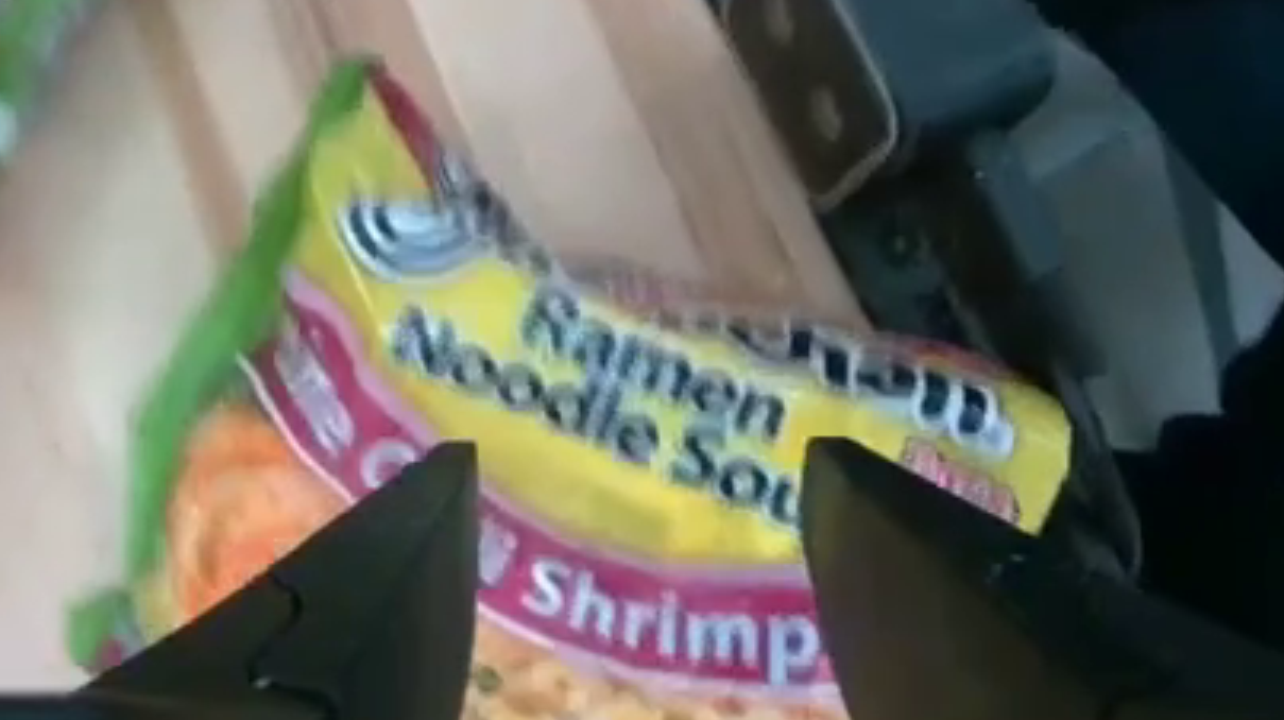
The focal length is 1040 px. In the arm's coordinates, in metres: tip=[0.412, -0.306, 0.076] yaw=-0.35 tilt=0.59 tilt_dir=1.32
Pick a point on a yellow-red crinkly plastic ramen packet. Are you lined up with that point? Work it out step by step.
Yellow-red crinkly plastic ramen packet: pixel (619, 489)
Spot straight below the gripper: (653, 502)
Error right in the picture ≈ -0.005 m
Error up in the picture ≈ 0.002 m
Picture right, in the arm's axes = (cos(yaw), sin(yaw)) = (cos(-0.35), sin(-0.35)) = (0.939, -0.343)
Picture up, in the arm's axes = (-sin(yaw), cos(yaw)) = (0.343, 0.939)
Move = error right × picture right + error up × picture up = -0.005 × (0.939, -0.343) + 0.002 × (0.343, 0.939) = (-0.004, 0.004) m
Target = tip + move = (0.412, -0.306) + (-0.004, 0.004) = (0.408, -0.302) m
Distance to move = √((-0.004)² + 0.004²) = 0.006 m
Lined up (within 0.02 m)? 0.006 < 0.02, so yes
